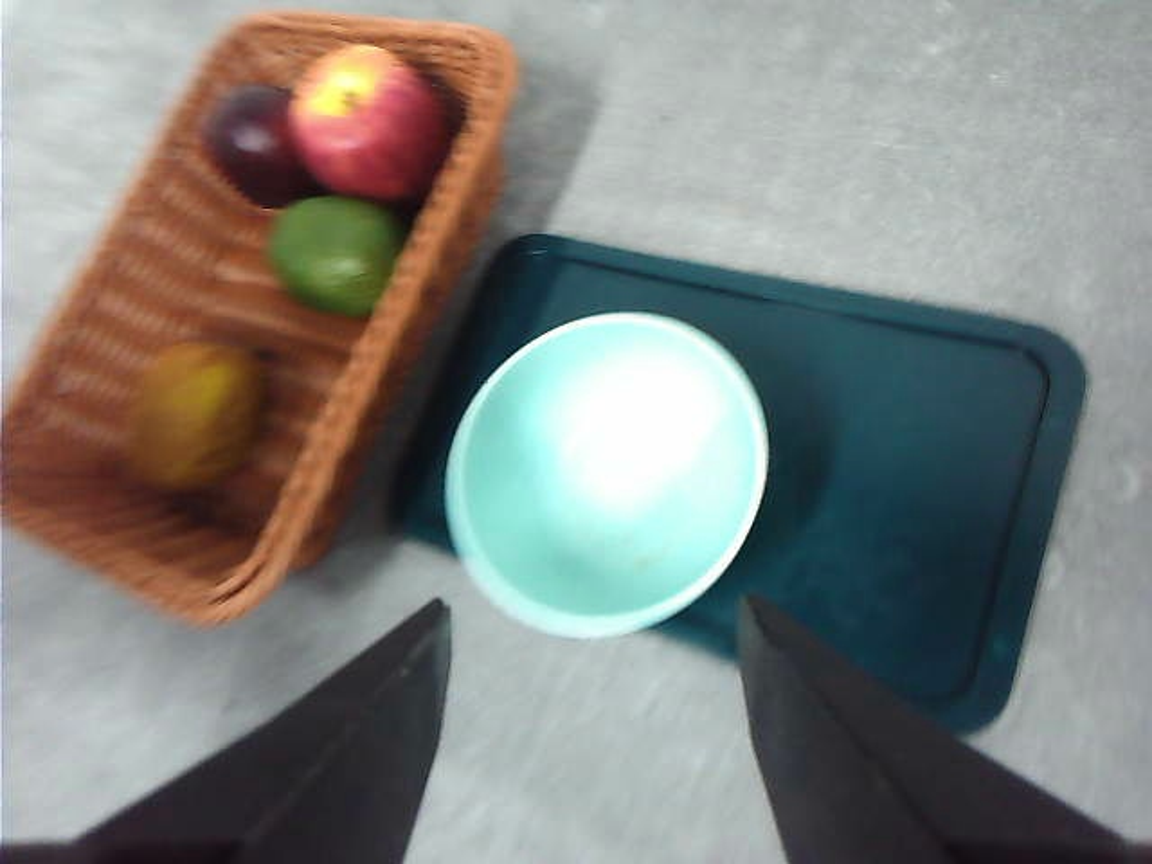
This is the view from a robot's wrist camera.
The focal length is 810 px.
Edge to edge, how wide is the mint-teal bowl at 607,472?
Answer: about 11.9 cm
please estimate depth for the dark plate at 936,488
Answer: about 31.6 cm
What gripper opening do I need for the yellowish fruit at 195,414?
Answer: about 5.4 cm
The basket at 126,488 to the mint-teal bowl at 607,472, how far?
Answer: about 25.4 cm
